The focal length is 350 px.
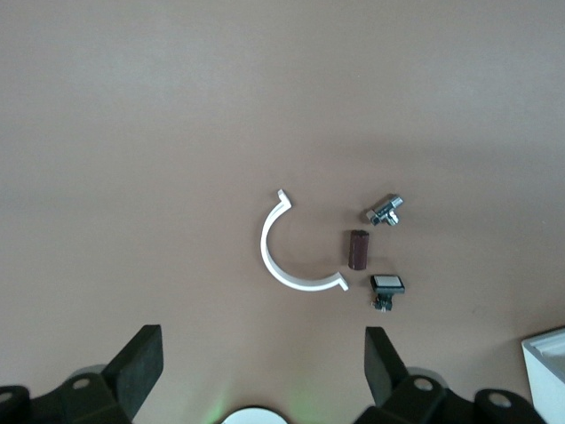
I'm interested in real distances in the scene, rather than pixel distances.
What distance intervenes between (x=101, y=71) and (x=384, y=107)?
417 millimetres

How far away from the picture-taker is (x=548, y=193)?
0.548m

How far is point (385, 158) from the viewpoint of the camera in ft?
1.753

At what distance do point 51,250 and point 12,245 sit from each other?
0.065m

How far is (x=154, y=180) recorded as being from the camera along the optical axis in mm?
548

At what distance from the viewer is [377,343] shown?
13.2 centimetres

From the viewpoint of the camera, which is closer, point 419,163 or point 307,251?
point 419,163

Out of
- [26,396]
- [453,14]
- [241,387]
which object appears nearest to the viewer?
[26,396]

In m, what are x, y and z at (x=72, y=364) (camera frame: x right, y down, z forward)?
(-0.403, 0.294, 0.655)

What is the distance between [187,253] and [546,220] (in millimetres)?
602

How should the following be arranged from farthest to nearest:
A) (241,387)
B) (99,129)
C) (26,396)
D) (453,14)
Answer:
(241,387)
(99,129)
(453,14)
(26,396)

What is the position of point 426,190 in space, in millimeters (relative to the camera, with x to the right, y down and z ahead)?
(231, -34, 548)

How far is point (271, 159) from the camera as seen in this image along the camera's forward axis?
1.759 feet

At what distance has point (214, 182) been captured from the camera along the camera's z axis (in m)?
0.548

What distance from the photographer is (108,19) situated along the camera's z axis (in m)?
0.481

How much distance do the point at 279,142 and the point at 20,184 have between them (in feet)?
1.378

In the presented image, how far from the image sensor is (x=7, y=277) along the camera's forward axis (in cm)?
60.0

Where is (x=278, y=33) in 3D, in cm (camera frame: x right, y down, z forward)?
(-0.6, -25.1, 48.4)

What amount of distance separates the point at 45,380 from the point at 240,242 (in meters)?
0.487

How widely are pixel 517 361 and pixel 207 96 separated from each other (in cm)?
73.5

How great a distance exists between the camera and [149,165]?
0.540 meters

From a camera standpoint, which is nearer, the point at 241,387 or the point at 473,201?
the point at 473,201

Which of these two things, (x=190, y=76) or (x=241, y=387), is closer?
(x=190, y=76)
